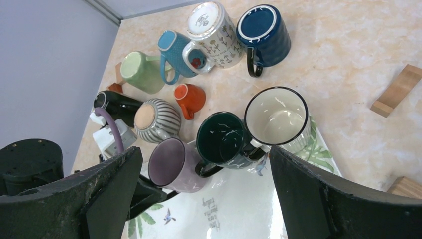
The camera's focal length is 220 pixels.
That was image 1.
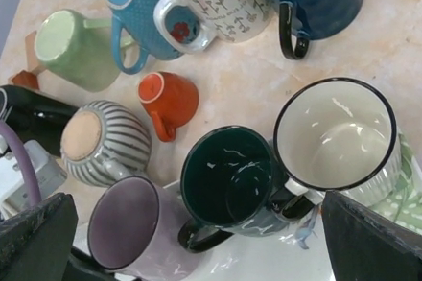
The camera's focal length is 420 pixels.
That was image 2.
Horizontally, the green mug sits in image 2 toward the left.
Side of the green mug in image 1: left.
